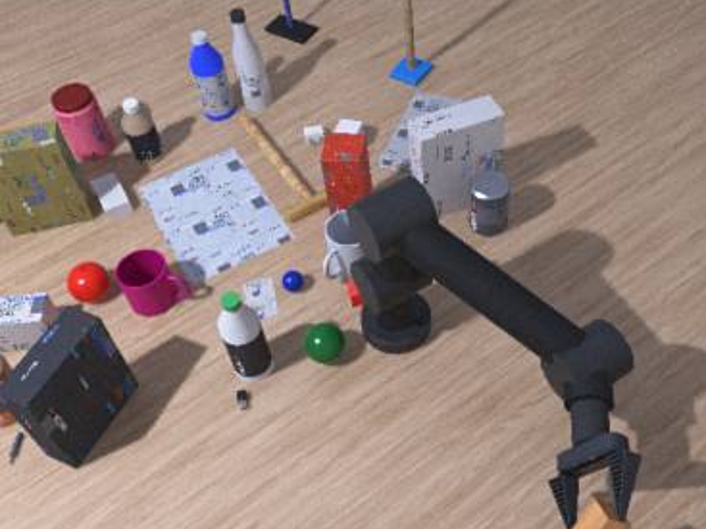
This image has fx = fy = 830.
How far from the camera would you say the can at (489, 202) is in metres?

1.47 m.

Tell me if the box at (345, 170) is nearer to the camera than 0.65 m.

No.

Judge whether the spot at (233, 339) lies more than 0.7 m away from the camera.

Yes.

How far is the spot at (8, 333) away from the can at (489, 202) in metres?

0.85 m.

The block at (112, 197) or the spot at (420, 274), which one's closer?

The spot at (420, 274).

